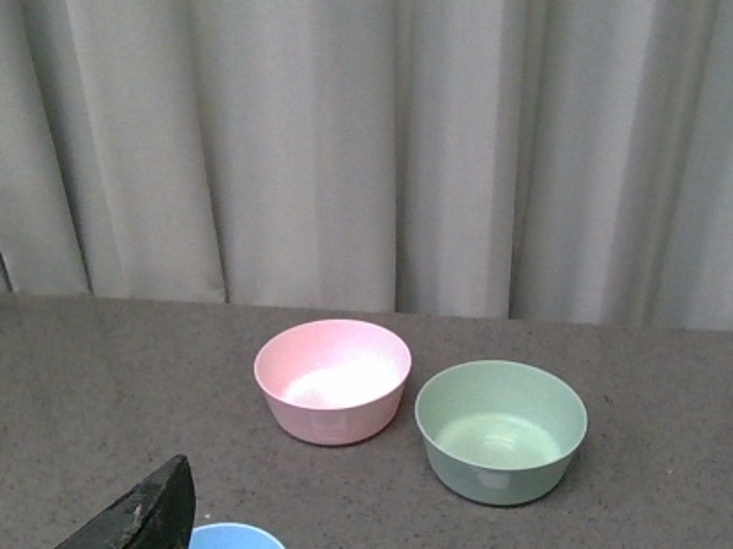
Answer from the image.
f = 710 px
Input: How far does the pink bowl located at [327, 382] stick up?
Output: Approximately 4.5 cm
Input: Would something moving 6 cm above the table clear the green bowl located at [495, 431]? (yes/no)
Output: Yes
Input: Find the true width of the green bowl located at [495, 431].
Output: Approximately 11.2 cm
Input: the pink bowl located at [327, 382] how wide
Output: Approximately 11.2 cm
